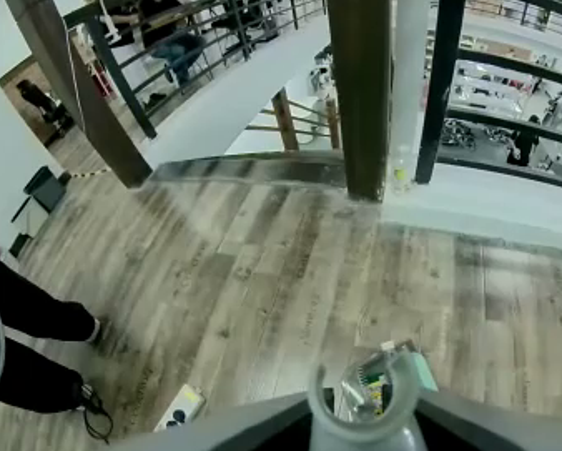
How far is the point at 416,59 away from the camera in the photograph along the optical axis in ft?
2.171

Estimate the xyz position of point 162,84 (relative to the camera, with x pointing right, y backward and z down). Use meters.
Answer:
(-1.415, -2.812, -1.628)

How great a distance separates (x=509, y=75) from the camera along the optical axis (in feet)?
13.109

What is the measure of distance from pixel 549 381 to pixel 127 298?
1.618m

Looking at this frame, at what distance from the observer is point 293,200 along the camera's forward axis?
3.674 feet

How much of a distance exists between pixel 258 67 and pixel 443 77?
2469mm

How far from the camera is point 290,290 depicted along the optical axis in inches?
33.34

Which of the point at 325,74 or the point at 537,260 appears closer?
the point at 537,260

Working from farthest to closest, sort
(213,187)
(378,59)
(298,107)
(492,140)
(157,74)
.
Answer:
1. (492,140)
2. (298,107)
3. (157,74)
4. (213,187)
5. (378,59)

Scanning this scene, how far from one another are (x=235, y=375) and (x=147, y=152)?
1.492 m

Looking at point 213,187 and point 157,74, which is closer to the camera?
point 213,187

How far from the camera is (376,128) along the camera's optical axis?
29.12 inches

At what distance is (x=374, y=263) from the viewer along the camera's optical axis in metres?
0.816

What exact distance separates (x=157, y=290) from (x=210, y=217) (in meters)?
0.396

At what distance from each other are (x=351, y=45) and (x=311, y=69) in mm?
6807

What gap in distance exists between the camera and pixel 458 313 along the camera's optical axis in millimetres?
613

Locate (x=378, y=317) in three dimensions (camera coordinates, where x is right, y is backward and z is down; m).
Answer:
(0.292, -0.695, 0.281)

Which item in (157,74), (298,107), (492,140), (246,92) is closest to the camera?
(157,74)

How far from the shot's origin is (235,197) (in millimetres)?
1245

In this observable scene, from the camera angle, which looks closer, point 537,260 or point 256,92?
point 537,260

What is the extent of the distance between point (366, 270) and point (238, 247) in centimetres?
51.8

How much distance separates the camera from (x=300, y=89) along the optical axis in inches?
225.21

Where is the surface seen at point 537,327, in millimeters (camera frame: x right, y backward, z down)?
(800, -484, 302)
